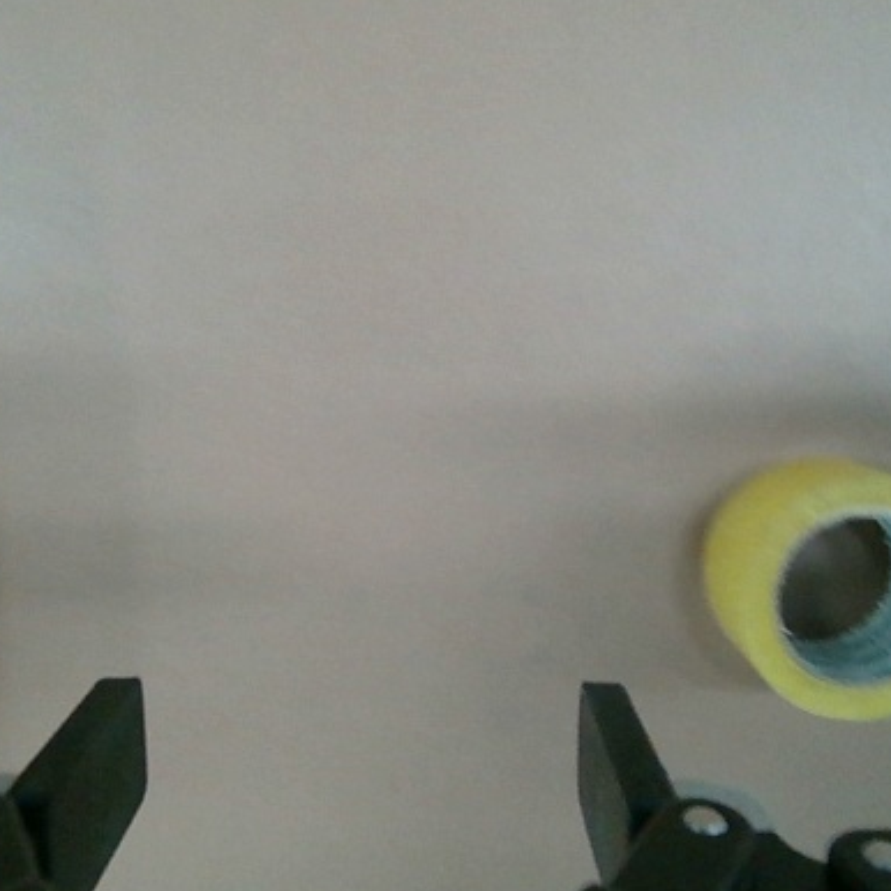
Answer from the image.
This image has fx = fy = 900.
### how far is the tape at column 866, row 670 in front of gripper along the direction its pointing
roughly 21.9 centimeters

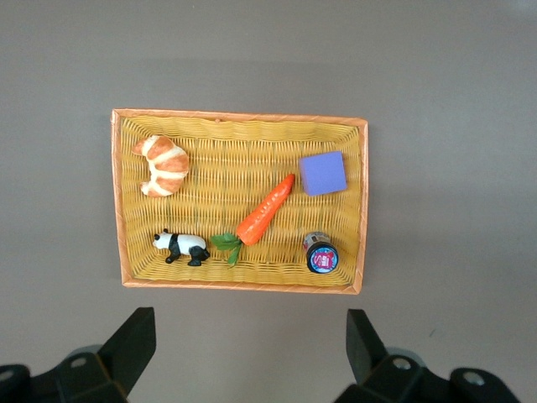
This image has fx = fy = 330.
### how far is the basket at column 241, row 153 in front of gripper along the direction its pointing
roughly 40.8 centimeters

